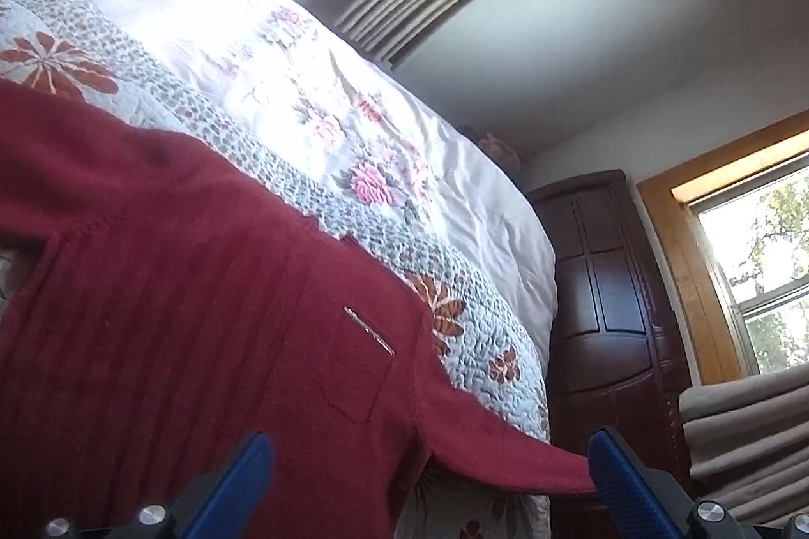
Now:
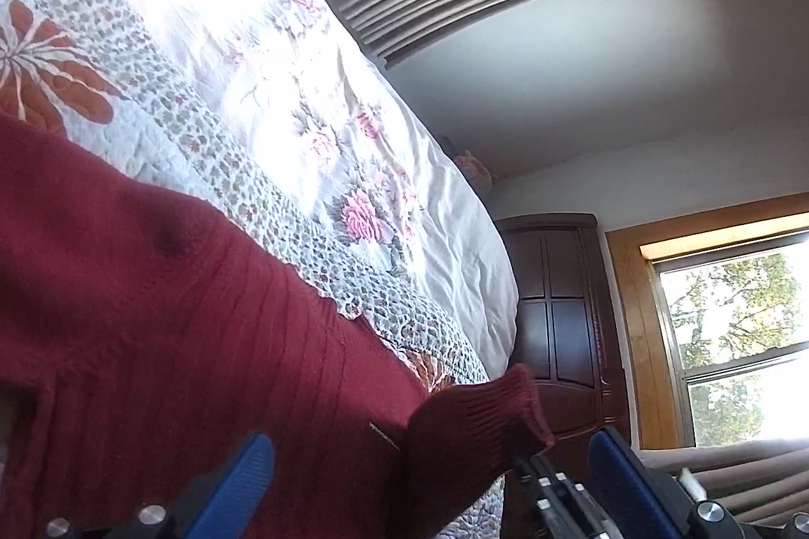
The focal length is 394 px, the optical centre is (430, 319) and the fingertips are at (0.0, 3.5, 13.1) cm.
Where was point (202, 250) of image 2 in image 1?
[183, 161]
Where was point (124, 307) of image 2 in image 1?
[117, 194]
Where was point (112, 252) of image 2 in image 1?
[112, 164]
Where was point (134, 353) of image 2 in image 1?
[124, 222]
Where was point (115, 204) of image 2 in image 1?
[118, 138]
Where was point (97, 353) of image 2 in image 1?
[94, 221]
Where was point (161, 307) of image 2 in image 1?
[147, 195]
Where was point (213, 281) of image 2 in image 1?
[191, 181]
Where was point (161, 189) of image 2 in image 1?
[154, 129]
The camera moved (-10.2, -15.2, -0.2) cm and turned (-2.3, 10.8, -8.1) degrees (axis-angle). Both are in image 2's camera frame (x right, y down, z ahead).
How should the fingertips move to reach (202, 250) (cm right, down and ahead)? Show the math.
Match in image 1: (183, 161)
Lens distortion: too large to triangulate
Estimated depth ≈ 25.6 cm
Right of the camera ≈ -17.1 cm
Down from the camera ≈ -5.2 cm
Offset = (right, down, depth) − fingertips = (-17.1, -5.2, 25.6) − (0.0, 3.5, 13.1) = (-17.1, -8.7, 12.5) cm
Would the fingertips close on that exact spot? no
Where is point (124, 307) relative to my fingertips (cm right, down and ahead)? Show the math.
Match in image 1: (117, 194)
Lens distortion: too large to triangulate
Estimated depth ≈ 19.6 cm
Right of the camera ≈ -19.7 cm
Down from the camera ≈ -0.8 cm
Offset = (right, down, depth) − fingertips = (-19.7, -0.8, 19.6) − (0.0, 3.5, 13.1) = (-19.7, -4.3, 6.5) cm
Would the fingertips close on that exact spot? no
